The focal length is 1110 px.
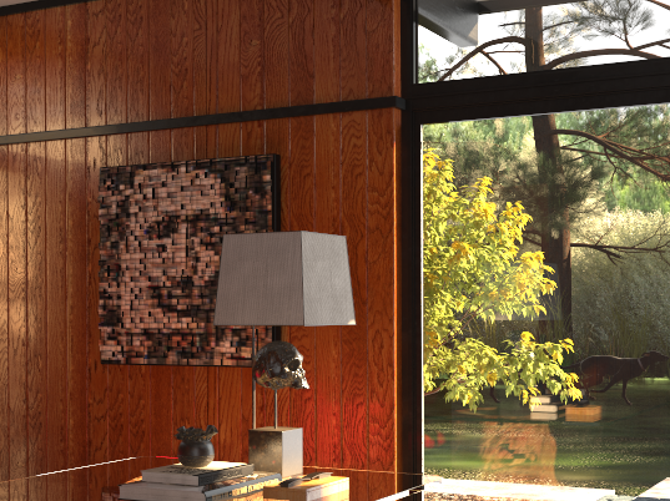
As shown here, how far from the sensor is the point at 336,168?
4453 millimetres

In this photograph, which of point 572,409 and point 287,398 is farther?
point 287,398

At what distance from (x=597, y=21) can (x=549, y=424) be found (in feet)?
4.88

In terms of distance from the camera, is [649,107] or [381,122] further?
[381,122]

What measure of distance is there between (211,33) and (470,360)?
1791 millimetres

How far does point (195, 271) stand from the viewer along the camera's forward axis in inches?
184

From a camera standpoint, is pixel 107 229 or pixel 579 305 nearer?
pixel 579 305

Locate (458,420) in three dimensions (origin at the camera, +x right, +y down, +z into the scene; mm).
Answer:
(478, 658, 4232)

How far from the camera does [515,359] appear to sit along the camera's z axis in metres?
4.13

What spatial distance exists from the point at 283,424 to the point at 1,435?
156 centimetres

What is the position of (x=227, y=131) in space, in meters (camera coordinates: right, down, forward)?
(-0.45, -0.50, 4.71)

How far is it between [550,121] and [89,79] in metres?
2.16

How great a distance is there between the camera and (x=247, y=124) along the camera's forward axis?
4668mm

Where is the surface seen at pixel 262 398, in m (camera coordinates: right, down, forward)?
(-0.30, 0.61, 4.57)

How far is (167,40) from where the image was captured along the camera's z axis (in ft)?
16.0

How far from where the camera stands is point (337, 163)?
4.45 metres

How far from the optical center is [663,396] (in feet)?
12.7

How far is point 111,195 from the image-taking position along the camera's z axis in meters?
4.91

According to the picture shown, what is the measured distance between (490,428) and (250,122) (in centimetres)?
161

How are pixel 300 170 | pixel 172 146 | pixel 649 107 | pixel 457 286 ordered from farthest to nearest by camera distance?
pixel 172 146 → pixel 300 170 → pixel 457 286 → pixel 649 107

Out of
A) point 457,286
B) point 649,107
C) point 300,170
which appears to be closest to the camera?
point 649,107

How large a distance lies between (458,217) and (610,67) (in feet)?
2.60

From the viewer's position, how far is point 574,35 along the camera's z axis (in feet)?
13.4
